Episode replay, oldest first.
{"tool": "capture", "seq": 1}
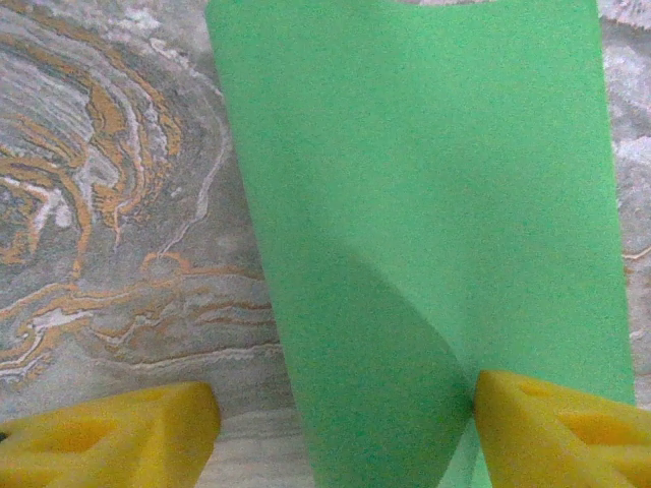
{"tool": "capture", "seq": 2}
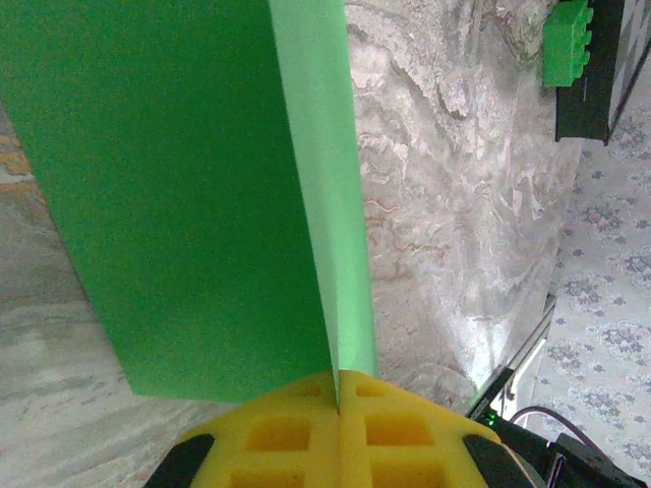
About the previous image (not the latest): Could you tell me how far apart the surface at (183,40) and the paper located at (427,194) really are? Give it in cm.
6.1 centimeters
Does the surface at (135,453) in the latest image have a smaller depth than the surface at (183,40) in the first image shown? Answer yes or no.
no
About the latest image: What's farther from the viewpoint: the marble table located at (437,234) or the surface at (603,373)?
the surface at (603,373)
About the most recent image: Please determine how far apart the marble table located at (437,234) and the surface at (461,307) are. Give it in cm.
8.8 centimeters
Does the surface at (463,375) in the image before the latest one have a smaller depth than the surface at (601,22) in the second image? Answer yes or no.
yes
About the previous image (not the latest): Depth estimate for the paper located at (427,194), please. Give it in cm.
8.9 centimeters
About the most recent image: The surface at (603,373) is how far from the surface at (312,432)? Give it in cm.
69.9 centimeters
